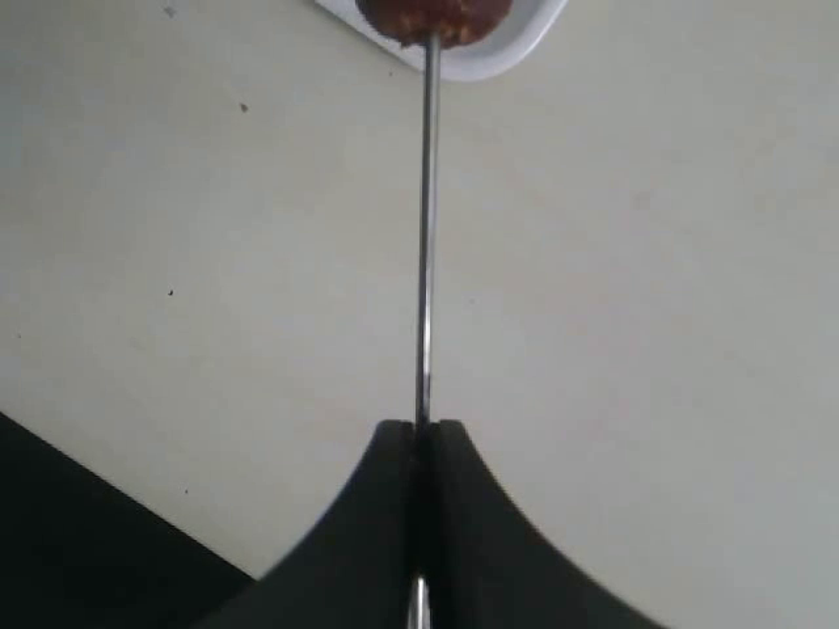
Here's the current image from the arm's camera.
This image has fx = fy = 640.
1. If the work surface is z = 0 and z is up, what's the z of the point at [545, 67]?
0.000 m
